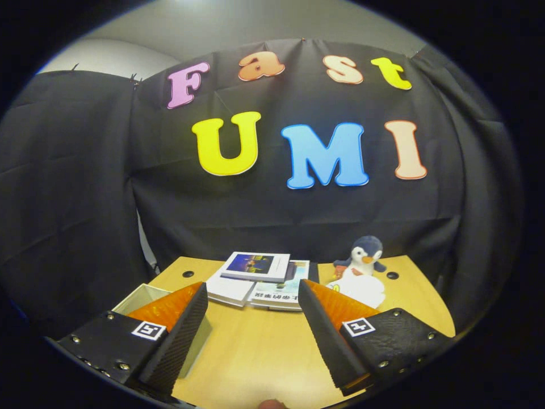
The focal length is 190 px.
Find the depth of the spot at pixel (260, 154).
The depth is 30.2 in.

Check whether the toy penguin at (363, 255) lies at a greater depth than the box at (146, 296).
Yes

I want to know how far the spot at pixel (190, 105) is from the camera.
It's about 29.4 in away.

